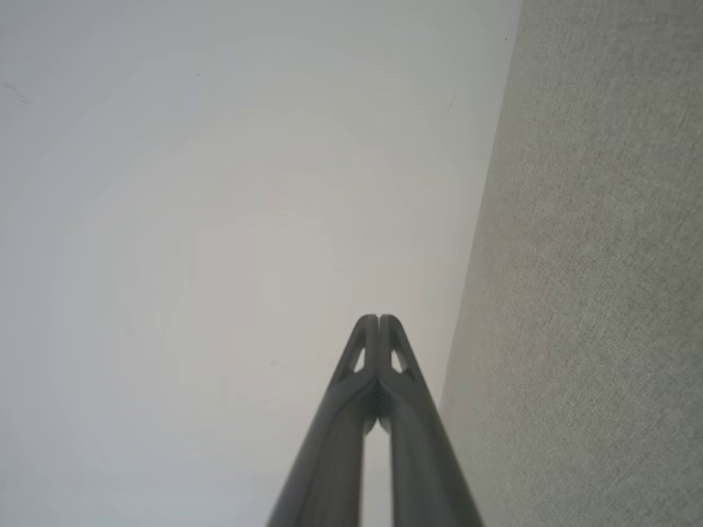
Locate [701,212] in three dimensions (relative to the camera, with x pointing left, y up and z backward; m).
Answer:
(-0.125, 0.019, -0.120)

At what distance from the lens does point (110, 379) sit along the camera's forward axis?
0.616m

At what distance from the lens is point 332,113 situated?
0.511 metres

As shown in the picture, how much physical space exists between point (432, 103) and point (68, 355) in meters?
0.689

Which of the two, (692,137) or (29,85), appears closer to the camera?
(692,137)

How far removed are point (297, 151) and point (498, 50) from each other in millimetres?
305

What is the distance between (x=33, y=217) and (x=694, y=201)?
698 mm

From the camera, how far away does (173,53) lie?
0.477 meters

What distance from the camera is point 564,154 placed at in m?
0.204

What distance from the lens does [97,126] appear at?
493mm

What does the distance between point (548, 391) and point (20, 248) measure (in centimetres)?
68.8

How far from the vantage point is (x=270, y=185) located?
53.4cm

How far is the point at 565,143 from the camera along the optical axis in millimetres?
203

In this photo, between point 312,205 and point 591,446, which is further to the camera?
point 312,205

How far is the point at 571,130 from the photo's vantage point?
0.198 meters

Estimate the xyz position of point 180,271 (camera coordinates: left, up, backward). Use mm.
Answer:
(259, -14, -567)

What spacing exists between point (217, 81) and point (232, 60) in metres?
0.032

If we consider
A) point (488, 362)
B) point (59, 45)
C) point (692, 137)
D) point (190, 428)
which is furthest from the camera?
point (190, 428)

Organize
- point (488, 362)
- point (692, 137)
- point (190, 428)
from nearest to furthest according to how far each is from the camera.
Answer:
point (692, 137)
point (488, 362)
point (190, 428)

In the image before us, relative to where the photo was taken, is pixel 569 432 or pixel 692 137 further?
pixel 569 432

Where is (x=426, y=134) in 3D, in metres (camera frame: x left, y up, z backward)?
(-0.108, 0.185, -0.528)

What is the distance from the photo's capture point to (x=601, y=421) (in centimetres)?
16.2

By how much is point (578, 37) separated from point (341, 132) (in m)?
0.354
